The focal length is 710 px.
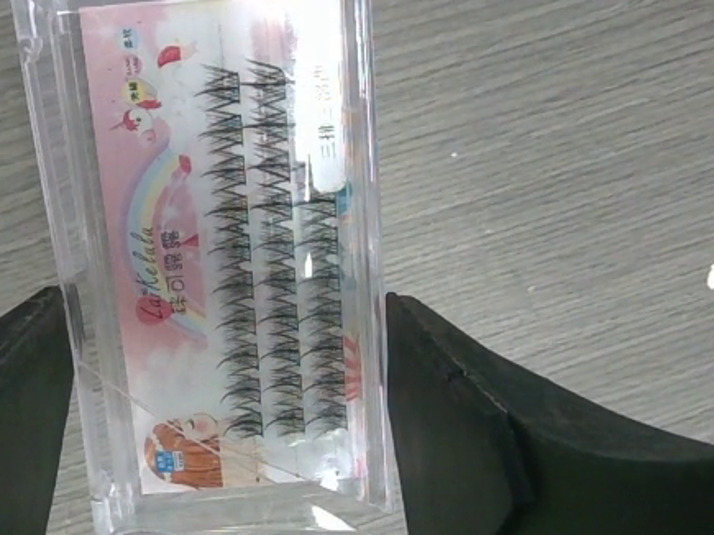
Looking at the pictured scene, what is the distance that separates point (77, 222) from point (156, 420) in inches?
1.78

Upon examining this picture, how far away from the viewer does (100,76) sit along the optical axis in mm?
128

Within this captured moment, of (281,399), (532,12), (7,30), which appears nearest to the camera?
(281,399)

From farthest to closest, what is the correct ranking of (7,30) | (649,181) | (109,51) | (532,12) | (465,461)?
(649,181) → (532,12) → (7,30) → (109,51) → (465,461)

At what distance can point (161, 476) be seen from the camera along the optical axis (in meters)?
0.151

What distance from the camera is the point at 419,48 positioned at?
0.679 feet

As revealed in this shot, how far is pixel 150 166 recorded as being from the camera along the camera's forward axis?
134 millimetres

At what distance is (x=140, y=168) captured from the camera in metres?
0.134

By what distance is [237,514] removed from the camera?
0.157m

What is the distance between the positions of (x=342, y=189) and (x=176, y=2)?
1.90 inches

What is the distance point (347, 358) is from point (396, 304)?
0.021m

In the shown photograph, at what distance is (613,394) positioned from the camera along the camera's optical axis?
24.5cm

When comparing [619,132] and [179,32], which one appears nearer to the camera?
[179,32]

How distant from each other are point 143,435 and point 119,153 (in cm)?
6.0

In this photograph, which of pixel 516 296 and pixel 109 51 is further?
pixel 516 296

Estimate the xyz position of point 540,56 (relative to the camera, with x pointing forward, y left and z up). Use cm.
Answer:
(21.7, -5.3, 6.3)

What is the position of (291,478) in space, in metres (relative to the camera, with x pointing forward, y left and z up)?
(0.156, 0.015, -0.045)

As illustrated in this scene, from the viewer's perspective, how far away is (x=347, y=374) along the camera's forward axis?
0.152m

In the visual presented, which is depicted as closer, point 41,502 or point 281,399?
point 41,502

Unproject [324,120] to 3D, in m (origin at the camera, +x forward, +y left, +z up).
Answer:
(0.138, 0.007, 0.029)

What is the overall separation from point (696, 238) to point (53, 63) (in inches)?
7.95

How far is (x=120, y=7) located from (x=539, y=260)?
151 mm

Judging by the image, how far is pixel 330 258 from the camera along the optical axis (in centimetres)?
14.6
